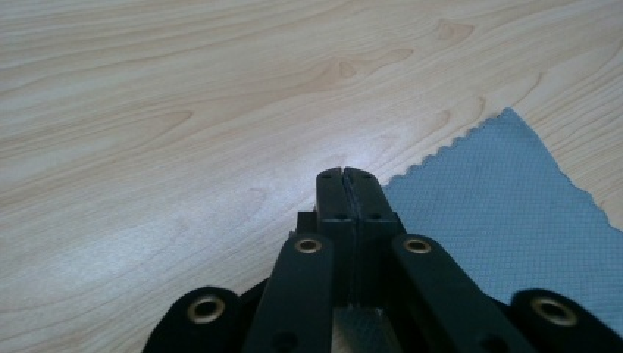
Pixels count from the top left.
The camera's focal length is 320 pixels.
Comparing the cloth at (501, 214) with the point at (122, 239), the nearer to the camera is the point at (122, 239).
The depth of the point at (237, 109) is 19.1 centimetres.
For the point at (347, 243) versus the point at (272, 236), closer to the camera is the point at (347, 243).
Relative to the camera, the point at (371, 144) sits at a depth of 19.2 centimetres.
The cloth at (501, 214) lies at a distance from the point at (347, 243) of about 14.0 centimetres.
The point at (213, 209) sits 16.1 centimetres from the camera.
